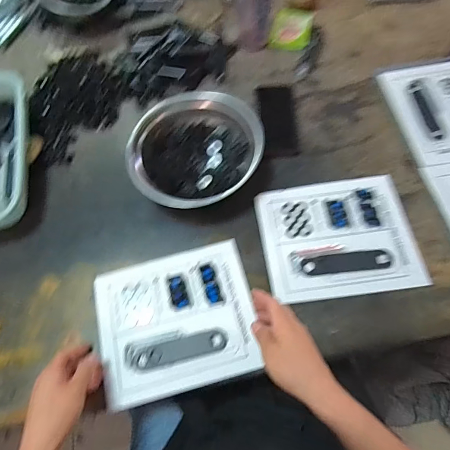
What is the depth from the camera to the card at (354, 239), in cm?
52.3
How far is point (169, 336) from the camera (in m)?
0.483
